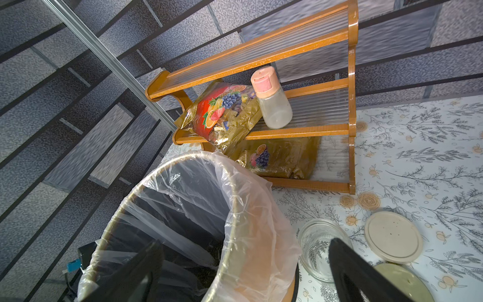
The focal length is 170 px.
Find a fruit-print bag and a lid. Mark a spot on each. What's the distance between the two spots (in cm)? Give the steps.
Fruit-print bag: pixel (224, 114), depth ≈ 41.2 cm
Lid: pixel (391, 234), depth ≈ 30.4 cm
Offset in the image plane ≈ 38.6 cm
Depth offset = 41.2 − 30.4 = 10.8 cm
Distance = √(offset in the image plane² + depth offset²) = √(38.6² + 10.8²) = 40.1 cm
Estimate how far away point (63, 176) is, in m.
0.57
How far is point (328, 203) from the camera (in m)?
0.39
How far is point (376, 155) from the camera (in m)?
0.41
